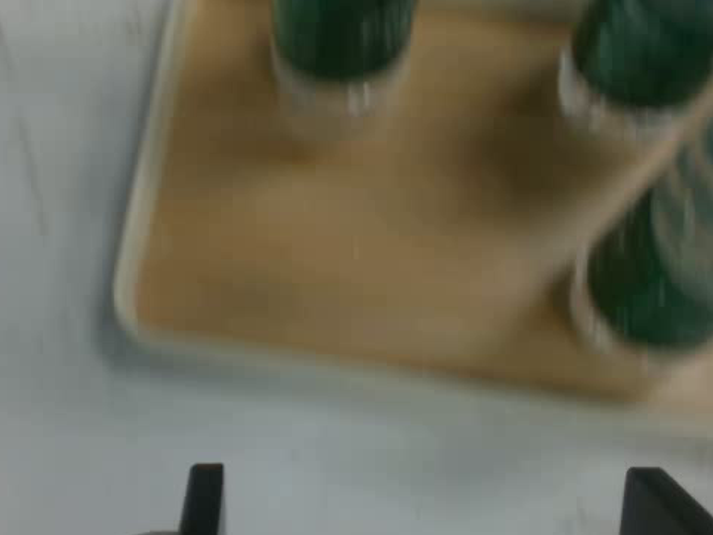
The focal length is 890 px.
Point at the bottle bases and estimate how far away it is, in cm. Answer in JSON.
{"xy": [343, 34], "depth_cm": 32.5}
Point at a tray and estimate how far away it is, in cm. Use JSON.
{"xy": [389, 255], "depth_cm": 38.2}
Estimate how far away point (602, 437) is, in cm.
35.9
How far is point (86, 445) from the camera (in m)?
0.36
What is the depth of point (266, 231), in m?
0.39
